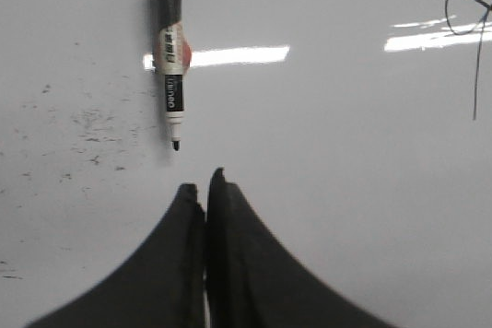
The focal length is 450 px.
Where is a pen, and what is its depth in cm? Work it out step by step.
Position in the image: (171, 52)
Endpoints: (155, 57), (190, 56)
Apparent size = sqrt((190 - 155)**2 + (57 - 56)**2) = 35 px
Physical size ~ 2.7 cm
Depth = focal length * physical size / apparent size = 450 * 2.7 / 35 = 34.7 cm
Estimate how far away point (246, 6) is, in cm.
36.9
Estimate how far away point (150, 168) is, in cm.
36.2
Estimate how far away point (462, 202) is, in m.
0.42
